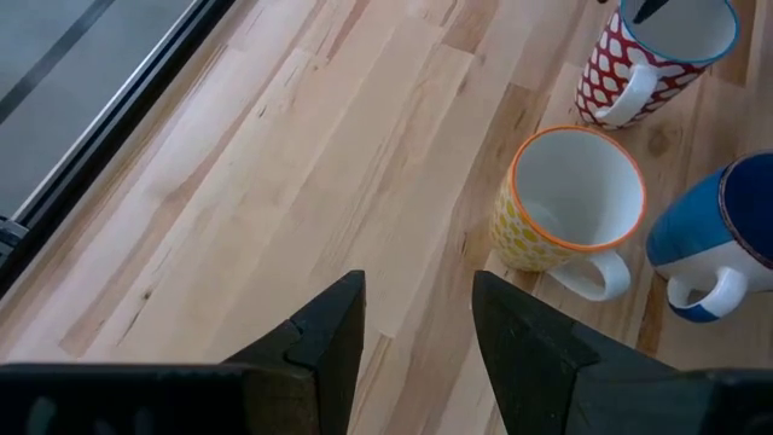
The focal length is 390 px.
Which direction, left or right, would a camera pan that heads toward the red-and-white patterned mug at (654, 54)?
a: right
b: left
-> a
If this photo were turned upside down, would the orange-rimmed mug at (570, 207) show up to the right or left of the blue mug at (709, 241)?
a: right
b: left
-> a
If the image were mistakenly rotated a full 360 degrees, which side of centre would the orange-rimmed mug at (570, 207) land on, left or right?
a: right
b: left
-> a
